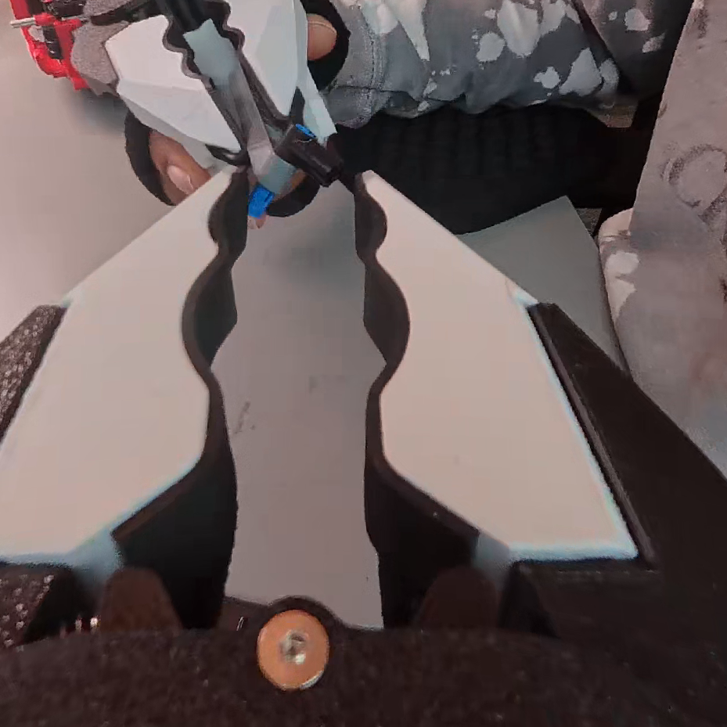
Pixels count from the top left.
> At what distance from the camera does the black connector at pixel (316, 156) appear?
5.5in.
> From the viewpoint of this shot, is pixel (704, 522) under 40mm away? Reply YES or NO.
NO.
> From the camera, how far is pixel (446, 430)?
3.1in.
